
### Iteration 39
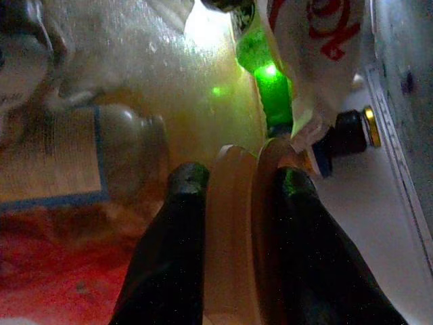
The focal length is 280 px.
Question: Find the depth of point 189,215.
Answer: It's about 6.8 centimeters away.

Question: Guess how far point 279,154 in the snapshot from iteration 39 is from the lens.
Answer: Maybe 9.6 centimeters.


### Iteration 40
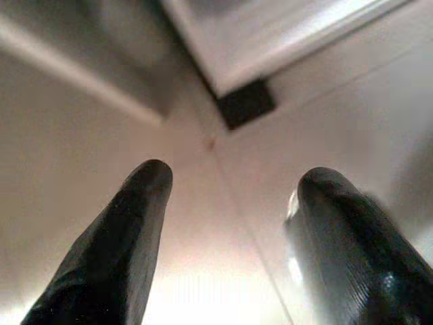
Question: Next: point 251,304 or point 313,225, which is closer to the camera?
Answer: Looks like point 313,225.

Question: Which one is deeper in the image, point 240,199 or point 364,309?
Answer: point 240,199

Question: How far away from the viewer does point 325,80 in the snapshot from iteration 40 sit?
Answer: About 54.4 centimeters.

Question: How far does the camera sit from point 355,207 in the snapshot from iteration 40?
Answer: 7.1 centimeters, roughly.

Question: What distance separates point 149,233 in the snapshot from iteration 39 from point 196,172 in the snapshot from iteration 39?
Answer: Best guess: 2.6 centimeters.

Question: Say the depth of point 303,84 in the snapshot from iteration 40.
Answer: Depth: 55.2 centimeters.

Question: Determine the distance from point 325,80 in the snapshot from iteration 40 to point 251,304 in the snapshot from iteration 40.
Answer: Roughly 48.1 centimeters in a straight line.

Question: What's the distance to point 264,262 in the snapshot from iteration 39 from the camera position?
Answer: It's 7.1 centimeters away.

